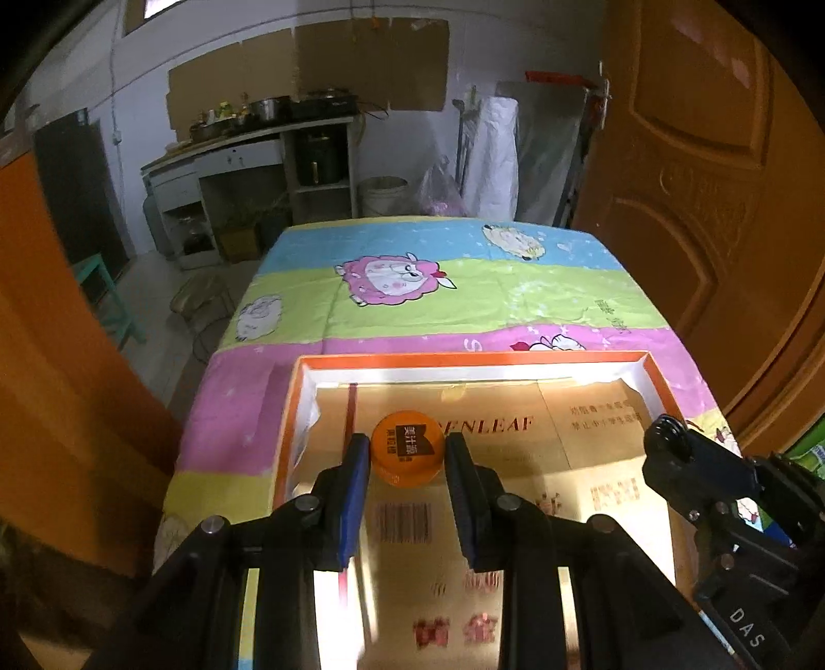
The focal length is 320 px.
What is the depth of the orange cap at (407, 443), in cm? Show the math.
Physical size ≈ 3.1 cm
Endpoints: (407, 410), (407, 487)
Apparent size = 487 - 410 = 77 px
Depth = focal length × physical size / apparent size = 320 × 3.1 / 77 = 12.9 cm
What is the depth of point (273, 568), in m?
0.05
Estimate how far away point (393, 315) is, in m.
0.30
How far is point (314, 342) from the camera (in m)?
0.28
